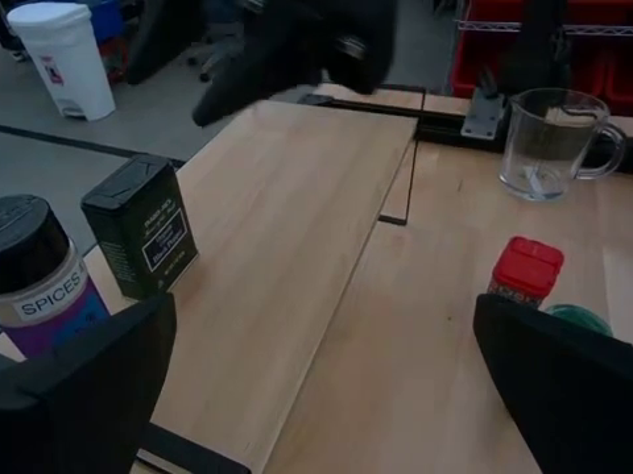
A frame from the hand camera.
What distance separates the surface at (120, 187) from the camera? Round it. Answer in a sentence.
The scene depth at the surface at (120, 187) is 24 centimeters.
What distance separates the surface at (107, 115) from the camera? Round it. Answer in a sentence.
Relative to the camera, the surface at (107, 115) sits at a depth of 267 centimeters.
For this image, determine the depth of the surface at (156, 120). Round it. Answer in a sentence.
The z-distance from the camera to the surface at (156, 120) is 259 centimeters.
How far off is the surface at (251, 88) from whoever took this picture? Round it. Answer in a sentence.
The surface at (251, 88) sits 24 centimeters from the camera.
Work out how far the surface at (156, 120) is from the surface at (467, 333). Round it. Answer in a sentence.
The 3D distance between the surface at (156, 120) and the surface at (467, 333) comes to 258 centimeters.
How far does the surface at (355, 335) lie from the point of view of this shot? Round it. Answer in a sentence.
The camera sees the surface at (355, 335) at a depth of 44 centimeters.
